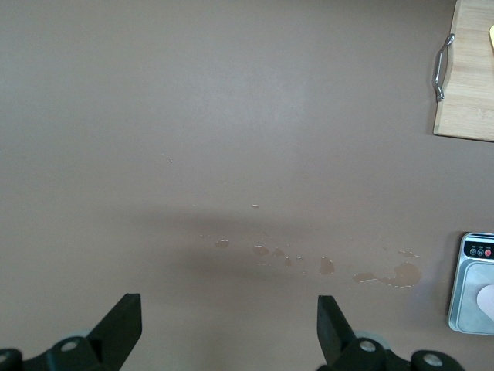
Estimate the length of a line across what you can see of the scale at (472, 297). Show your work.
Real span ≈ 19.5 cm
Edge pixels: (471, 233), (471, 333)
Span in pixels = 333 − 233 = 100 px
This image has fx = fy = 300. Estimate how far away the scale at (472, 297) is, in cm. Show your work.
Distance from the camera = focal length × real span ÷ span in pixels = 300 × 19.5 ÷ 100 = 58.5 cm
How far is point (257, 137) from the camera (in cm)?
55.2
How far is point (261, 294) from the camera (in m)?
0.59
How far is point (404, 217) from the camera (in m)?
0.58
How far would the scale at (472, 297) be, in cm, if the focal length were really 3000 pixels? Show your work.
Distance from the camera = focal length × real span ÷ span in pixels = 3000 × 19.5 ÷ 100 = 585.0 cm
